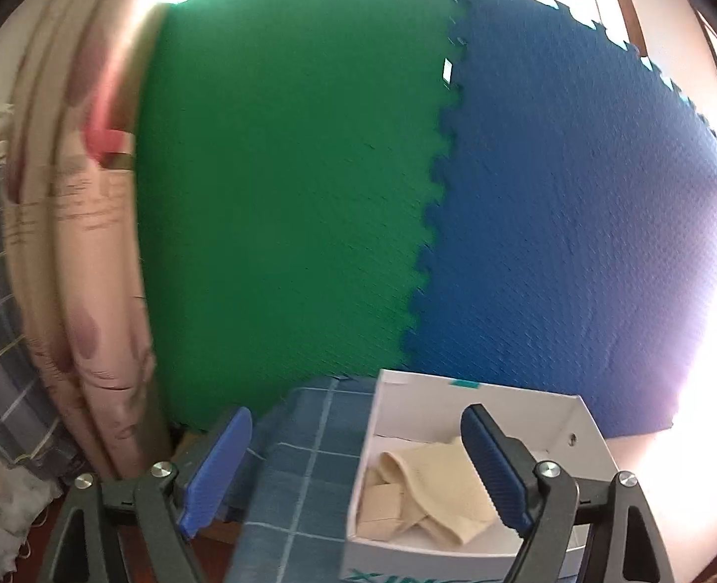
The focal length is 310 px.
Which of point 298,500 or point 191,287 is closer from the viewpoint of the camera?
point 298,500

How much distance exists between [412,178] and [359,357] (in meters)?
0.320

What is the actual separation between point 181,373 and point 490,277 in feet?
2.110

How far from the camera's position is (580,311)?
485 mm

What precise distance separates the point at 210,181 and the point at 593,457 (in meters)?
0.684

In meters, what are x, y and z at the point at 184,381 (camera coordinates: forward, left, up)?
(0.572, 0.386, -0.191)

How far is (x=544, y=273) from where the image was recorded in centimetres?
46.8

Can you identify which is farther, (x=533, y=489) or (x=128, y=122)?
(x=128, y=122)

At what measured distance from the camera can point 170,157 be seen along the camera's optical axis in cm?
42.6

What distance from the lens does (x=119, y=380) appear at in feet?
1.156

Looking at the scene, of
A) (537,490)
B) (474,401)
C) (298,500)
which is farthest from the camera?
(474,401)

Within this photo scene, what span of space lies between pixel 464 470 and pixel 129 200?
607 mm

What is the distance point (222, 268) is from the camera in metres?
0.499

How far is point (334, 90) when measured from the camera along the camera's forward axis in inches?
14.98

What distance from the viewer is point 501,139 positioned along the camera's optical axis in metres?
0.385

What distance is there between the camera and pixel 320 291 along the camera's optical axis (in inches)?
19.98

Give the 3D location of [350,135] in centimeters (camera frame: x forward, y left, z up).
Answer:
(41.1, 1.1, 23.2)

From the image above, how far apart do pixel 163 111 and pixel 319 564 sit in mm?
688

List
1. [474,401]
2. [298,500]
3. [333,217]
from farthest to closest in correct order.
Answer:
[333,217] → [474,401] → [298,500]

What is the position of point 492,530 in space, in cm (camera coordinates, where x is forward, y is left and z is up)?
(23.3, -14.9, -25.6)

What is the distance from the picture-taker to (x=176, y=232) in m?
0.477

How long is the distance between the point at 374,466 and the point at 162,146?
0.600 metres

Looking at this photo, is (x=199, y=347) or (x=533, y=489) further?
(x=199, y=347)
